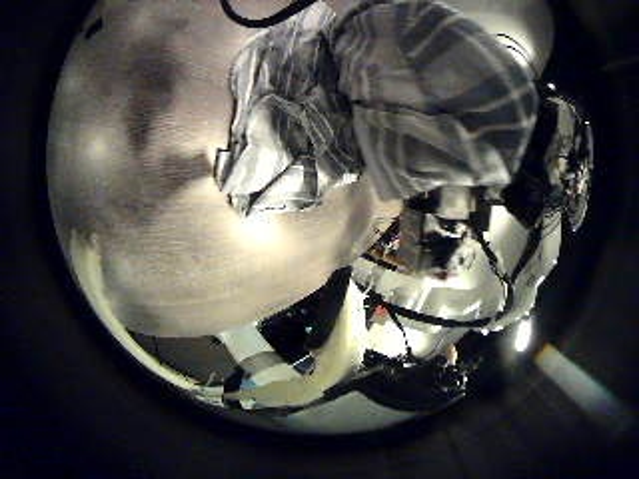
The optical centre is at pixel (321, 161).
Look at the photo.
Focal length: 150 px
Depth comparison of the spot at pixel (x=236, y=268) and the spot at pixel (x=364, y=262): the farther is the spot at pixel (x=364, y=262).
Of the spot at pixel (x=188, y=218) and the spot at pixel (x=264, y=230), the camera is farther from the spot at pixel (x=264, y=230).
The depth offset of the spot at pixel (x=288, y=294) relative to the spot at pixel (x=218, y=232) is 3.4 inches.
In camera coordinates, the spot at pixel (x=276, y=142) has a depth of 5.9 inches.
